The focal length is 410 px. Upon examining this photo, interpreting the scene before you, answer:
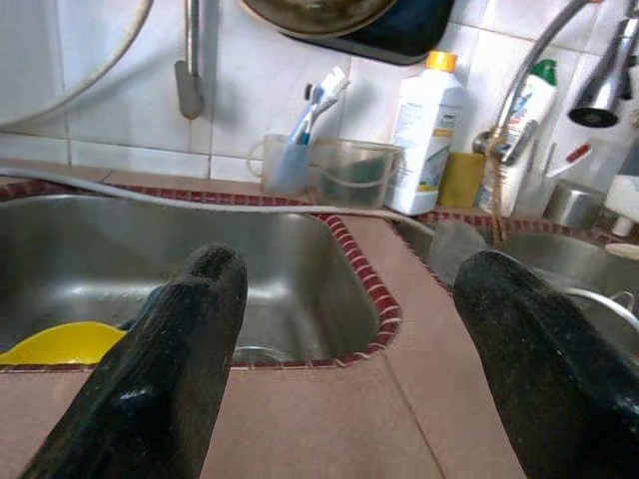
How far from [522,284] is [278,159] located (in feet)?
1.66

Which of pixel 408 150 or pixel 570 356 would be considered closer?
pixel 570 356

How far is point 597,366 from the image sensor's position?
0.06 m

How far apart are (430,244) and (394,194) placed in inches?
3.61

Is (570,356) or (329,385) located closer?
(570,356)

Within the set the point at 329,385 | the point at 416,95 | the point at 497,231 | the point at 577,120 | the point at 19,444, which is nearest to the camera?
the point at 19,444

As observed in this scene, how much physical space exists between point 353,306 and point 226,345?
1.106 feet

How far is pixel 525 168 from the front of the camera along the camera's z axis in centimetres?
65.1

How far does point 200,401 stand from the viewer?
0.07 metres

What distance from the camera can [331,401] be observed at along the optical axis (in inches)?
9.60

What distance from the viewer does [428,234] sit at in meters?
0.58

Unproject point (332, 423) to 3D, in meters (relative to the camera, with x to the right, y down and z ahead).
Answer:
(0.006, 0.107, 0.229)

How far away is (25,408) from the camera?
0.682 feet

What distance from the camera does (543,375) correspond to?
67 millimetres

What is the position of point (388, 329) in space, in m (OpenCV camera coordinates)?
(0.054, 0.076, 0.326)

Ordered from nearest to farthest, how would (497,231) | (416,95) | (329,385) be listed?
(329,385), (416,95), (497,231)

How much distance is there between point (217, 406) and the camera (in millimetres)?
79

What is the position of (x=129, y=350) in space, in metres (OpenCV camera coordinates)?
(-0.030, 0.018, 0.062)

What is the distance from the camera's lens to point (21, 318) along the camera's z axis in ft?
1.54

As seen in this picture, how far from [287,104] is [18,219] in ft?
1.21

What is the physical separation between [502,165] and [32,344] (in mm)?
661

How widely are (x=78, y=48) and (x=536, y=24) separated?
662mm
